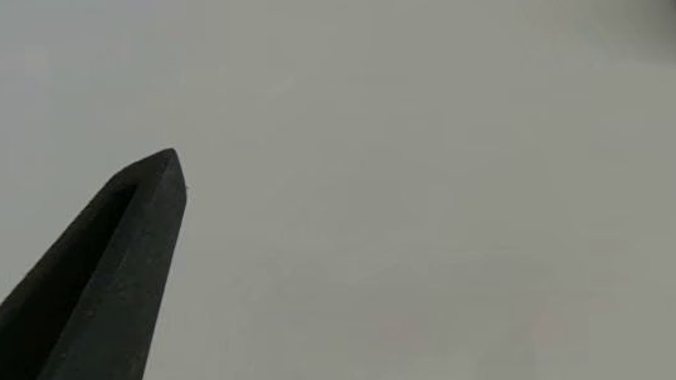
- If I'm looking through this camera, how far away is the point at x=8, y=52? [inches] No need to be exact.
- That's 13 in.
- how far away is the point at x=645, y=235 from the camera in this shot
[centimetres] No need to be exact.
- Around 26 cm.
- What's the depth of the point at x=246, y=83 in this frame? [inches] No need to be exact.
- Looks like 13 in.
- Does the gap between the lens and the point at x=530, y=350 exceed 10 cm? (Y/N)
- Y
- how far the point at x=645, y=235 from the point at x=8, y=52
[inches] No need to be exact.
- ~10 in
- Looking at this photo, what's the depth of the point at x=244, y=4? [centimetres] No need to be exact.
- The camera is 37 cm from the point at x=244, y=4.
